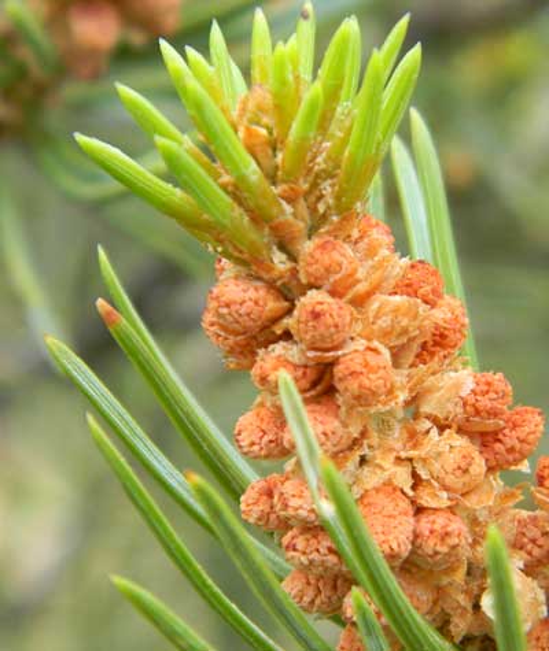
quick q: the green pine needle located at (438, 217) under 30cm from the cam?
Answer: Yes
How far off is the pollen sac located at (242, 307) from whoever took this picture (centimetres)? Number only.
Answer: 12.5
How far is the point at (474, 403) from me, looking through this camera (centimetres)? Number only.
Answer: 12.9
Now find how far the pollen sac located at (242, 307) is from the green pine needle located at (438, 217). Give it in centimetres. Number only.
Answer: 2.5
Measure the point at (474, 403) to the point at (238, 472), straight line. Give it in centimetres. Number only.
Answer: 2.0
